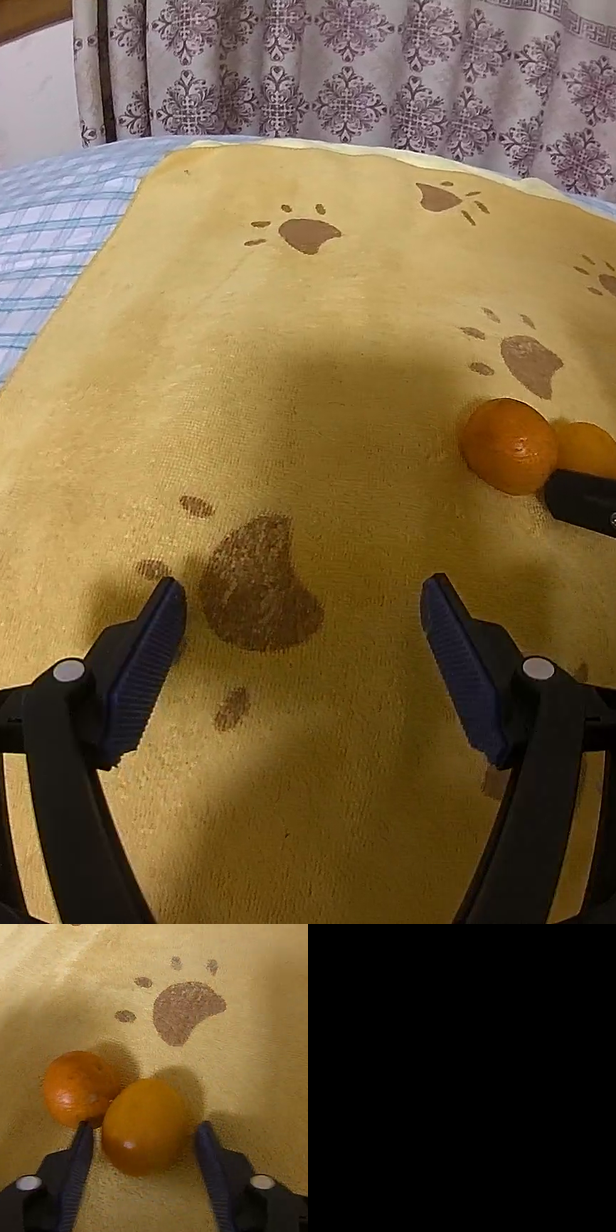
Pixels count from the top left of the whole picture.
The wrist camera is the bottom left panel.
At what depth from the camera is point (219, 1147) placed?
9.8 centimetres

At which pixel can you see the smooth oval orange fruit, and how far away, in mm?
(142, 1125), 109 mm

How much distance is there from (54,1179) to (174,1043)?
0.299ft

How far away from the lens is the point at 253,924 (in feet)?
0.556

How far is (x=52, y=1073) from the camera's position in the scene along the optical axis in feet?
0.401

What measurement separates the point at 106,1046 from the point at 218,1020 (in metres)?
0.062

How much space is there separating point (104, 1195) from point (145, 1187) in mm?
20

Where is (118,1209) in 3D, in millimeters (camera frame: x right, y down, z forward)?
(-16, 60, 119)

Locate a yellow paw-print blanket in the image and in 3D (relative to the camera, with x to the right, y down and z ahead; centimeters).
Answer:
[285, 1041], at (6.7, -1.7, 13.3)

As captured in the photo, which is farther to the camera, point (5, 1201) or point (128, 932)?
point (128, 932)

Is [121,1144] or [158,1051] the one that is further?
[158,1051]

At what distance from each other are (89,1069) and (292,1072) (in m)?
0.095

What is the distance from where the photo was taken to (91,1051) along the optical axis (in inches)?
6.08

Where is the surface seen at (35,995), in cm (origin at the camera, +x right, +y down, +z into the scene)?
(-8.3, -5.7, 18.3)

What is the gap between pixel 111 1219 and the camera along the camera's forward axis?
0.118m

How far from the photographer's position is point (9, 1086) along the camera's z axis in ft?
0.508

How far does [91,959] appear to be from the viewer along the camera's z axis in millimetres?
188

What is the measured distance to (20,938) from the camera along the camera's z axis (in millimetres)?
225
